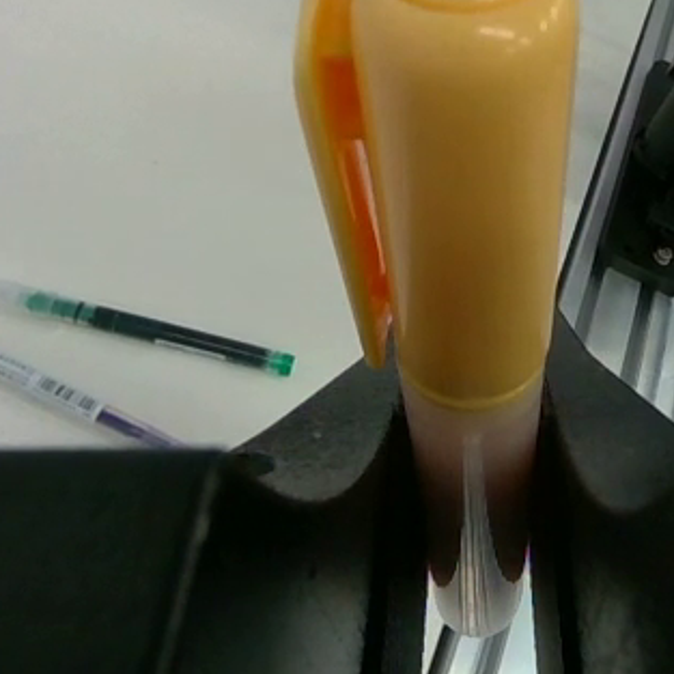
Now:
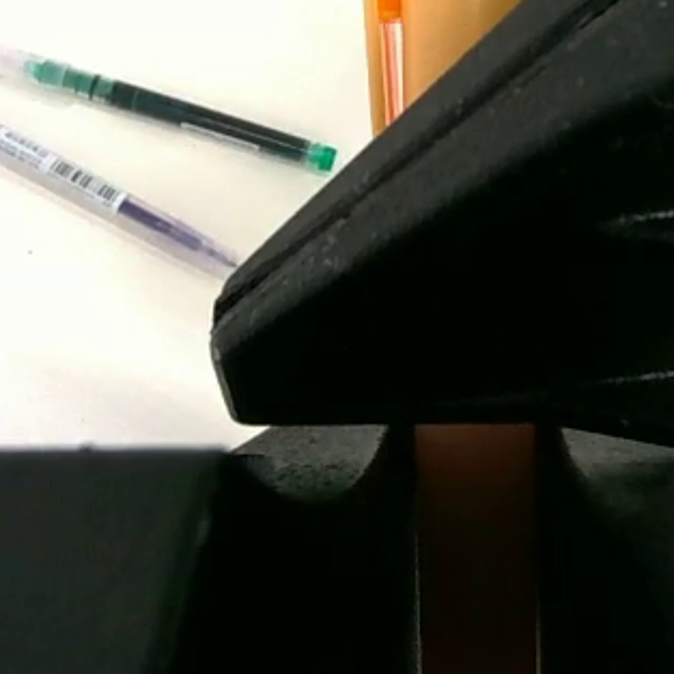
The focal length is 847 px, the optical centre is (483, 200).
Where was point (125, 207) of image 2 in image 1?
[103, 417]
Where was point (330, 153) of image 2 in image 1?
[288, 360]
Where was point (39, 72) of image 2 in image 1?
[31, 302]
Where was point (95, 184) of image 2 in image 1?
[76, 396]
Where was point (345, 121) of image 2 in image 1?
[302, 331]
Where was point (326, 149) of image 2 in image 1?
[284, 356]
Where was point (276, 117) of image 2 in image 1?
[239, 331]
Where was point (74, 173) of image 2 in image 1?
[57, 388]
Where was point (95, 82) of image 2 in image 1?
[80, 309]
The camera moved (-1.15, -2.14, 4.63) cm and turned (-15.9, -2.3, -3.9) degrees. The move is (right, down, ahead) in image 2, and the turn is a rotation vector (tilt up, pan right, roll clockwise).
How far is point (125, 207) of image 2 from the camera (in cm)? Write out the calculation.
Same point in image 1: (103, 417)
Lens distortion: small
Corrected for the turn = (103, 417) rotated by (15.9, 2.3, 3.9) degrees = (147, 152)
Parallax in y = 152 − 207 = -55 px
Pixels from centre = 152 − 200 = -48 px
Depth = (focal length × move down − pixels from centre × move ahead) / parallax = (847 × (-2.14) − (-48) × 4.63) / (-55) = (-1812.58 − (-222.24)) / (-55) = -1590.34 / (-55) = 28.9 cm
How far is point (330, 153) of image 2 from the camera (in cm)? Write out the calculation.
Same point in image 1: (288, 360)
Lens distortion: small
Corrected for the turn = (288, 360) rotated by (15.9, 2.3, 3.9) degrees = (323, 110)
Parallax in y = 110 − 153 = -43 px
Pixels from centre = 110 − 200 = -90 px
Depth = (focal length × move down − pixels from centre × move ahead) / parallax = (847 × (-2.14) − (-90) × 4.63) / (-43) = (-1812.58 − (-416.7)) / (-43) = -1395.88 / (-43) = 32.5 cm
